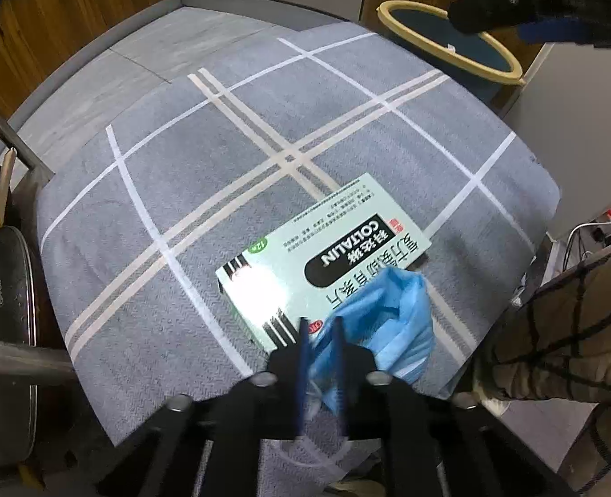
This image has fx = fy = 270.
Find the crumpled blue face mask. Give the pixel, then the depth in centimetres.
(380, 307), 12.2 centimetres

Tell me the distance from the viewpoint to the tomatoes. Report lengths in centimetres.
can't see any tomatoes

